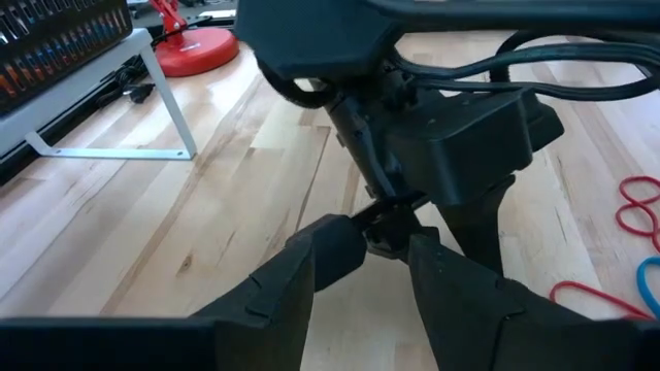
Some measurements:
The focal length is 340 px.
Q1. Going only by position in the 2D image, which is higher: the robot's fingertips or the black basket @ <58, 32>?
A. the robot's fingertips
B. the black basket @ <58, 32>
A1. B.

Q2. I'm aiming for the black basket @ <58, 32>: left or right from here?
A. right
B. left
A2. B.

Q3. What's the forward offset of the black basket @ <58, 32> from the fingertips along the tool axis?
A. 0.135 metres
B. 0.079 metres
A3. A.

